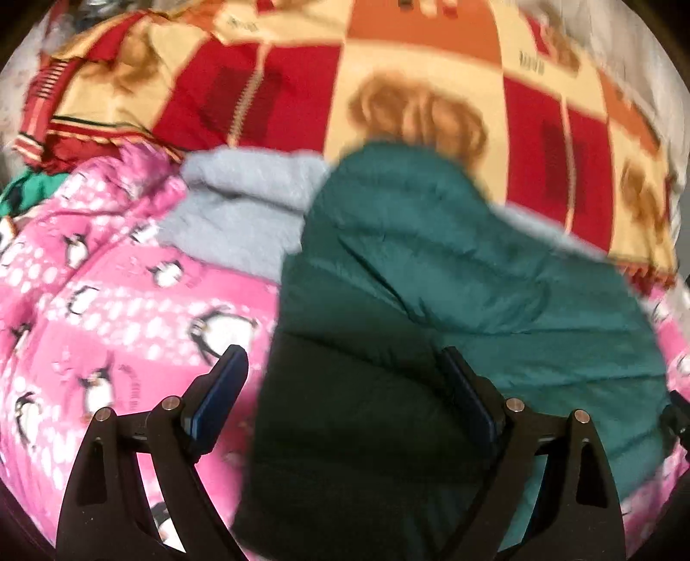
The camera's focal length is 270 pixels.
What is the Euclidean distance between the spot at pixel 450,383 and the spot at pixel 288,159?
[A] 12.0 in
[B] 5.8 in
[A] 12.0 in
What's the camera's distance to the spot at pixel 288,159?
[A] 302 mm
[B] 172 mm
[A] 302 mm
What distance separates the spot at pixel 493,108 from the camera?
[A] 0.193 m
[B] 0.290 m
[B] 0.290 m
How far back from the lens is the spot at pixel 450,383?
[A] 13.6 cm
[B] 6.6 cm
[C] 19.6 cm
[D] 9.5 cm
[D] 9.5 cm
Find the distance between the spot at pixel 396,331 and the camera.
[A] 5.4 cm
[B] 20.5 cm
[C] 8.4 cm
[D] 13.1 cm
[D] 13.1 cm
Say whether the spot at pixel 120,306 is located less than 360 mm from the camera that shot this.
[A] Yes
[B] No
[A] Yes
